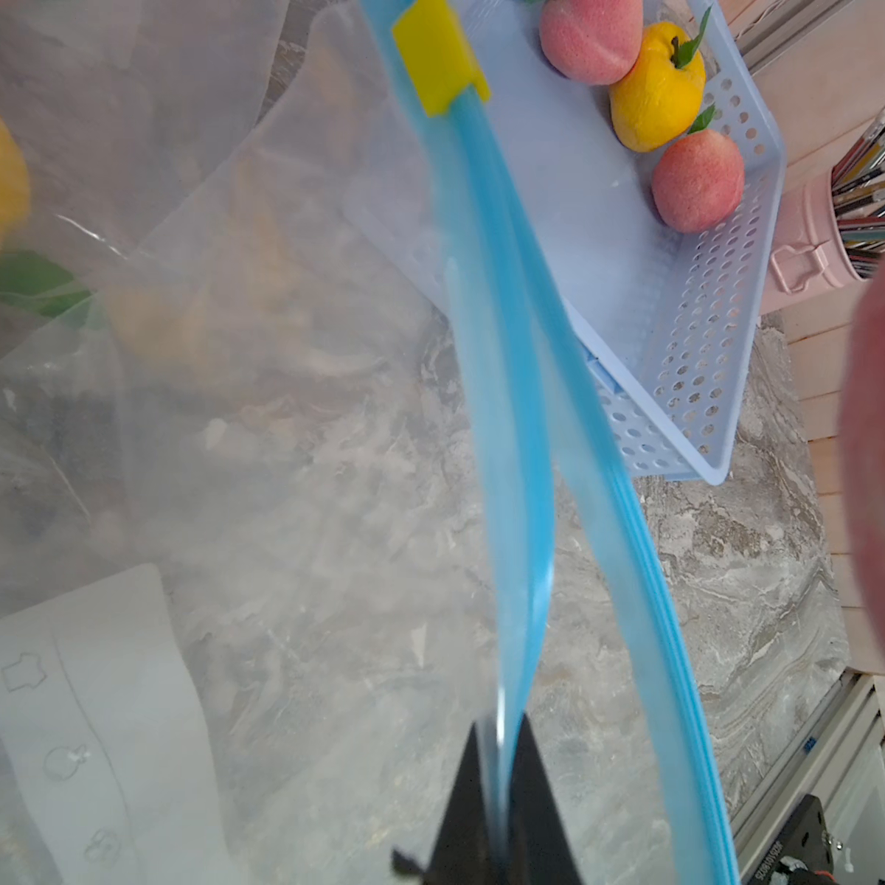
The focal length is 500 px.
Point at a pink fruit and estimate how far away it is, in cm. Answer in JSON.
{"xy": [588, 32], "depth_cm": 31.9}
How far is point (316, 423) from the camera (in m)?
0.23
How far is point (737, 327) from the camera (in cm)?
34.2
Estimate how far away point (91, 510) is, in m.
0.18
